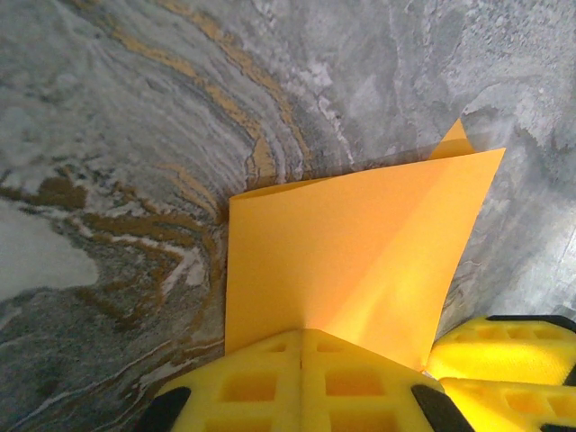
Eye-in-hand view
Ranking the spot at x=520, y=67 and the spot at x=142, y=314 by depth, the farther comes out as the spot at x=520, y=67.
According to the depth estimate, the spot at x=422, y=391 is six centimetres from the camera.
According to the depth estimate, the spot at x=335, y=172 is eight centimetres from the camera.
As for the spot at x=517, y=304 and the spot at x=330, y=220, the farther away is the spot at x=517, y=304.
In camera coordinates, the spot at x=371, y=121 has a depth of eight centimetres.
